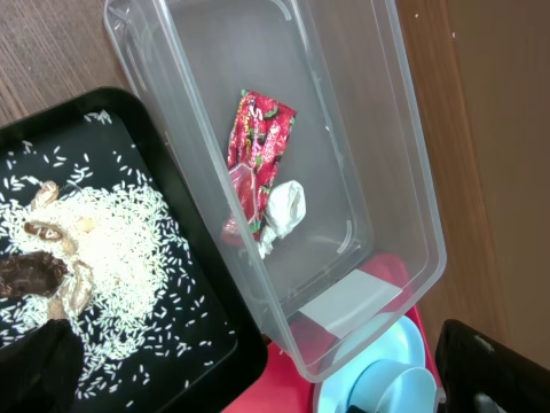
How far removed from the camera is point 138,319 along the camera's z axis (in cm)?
30.3

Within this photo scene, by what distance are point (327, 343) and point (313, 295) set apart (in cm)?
8.1

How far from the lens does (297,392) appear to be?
0.406 m

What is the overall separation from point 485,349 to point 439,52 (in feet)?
1.640

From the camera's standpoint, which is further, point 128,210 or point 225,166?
point 128,210

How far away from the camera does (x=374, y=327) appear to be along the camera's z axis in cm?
31.4

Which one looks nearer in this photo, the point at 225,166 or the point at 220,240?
the point at 225,166

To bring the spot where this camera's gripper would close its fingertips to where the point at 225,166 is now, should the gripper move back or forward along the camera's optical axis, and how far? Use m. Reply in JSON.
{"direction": "forward", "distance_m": 0.129}

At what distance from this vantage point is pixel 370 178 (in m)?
0.389

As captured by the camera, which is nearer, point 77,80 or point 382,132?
point 77,80

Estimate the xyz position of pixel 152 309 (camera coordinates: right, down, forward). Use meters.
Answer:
(-0.103, 0.087, 0.309)

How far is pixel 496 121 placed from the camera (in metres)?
0.511

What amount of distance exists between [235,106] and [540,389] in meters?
0.307

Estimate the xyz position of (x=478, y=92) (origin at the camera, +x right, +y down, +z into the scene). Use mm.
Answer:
(274, -154, 510)

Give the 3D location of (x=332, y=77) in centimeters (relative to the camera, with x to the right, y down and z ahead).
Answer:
(5.7, -12.8, 37.1)

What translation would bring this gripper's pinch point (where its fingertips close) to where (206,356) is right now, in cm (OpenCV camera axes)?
(-5.9, 10.5, 24.7)

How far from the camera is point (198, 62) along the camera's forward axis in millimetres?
313

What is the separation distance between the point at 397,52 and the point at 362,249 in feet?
0.701

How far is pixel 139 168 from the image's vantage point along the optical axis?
0.292 m

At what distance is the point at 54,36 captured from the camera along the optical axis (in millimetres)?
255

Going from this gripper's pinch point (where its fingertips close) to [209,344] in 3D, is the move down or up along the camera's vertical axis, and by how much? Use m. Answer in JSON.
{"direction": "down", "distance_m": 0.094}

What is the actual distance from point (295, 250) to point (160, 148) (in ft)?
0.577

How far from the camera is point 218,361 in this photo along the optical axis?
34.9 centimetres

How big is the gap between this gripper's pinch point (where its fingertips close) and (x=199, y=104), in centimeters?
15.4

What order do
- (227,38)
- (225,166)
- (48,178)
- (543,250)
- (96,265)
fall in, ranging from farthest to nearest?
(543,250) > (227,38) > (96,265) > (48,178) > (225,166)

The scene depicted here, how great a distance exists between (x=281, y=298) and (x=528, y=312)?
48.5 centimetres

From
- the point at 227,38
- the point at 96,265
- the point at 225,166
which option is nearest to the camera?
the point at 225,166
